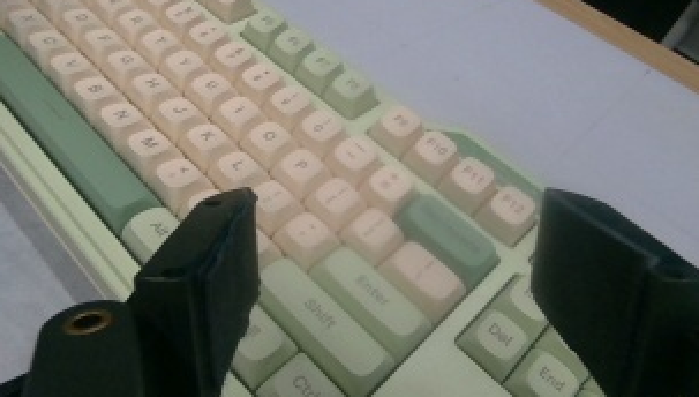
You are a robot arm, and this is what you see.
Distance of the surface at column 559, row 264 relative to the surface at column 328, row 38? Report lengths in cm. Around 25.0cm.
What's the distance to the surface at column 591, row 40 from the camera position? Report lengths in cm. Close to 37.7cm.
What's the distance from my viewpoint to the surface at column 328, row 38? Report lengths in cm. About 31.1cm.
Does the gap between the lens and the surface at column 649, row 28 exceed 70cm? Yes.
Checking: how far is the surface at column 181, row 268 from my camera right now? Report lengths in cm. 7.2cm or so.
